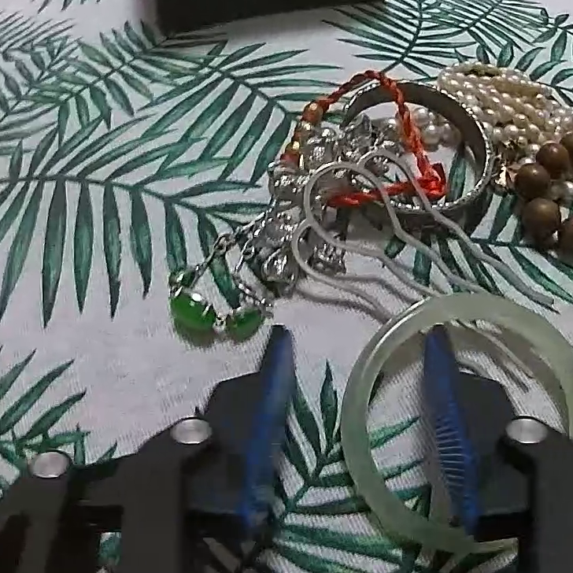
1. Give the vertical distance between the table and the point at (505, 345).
0.0 cm
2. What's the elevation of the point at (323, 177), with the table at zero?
1.6 cm
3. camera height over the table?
12.7 cm
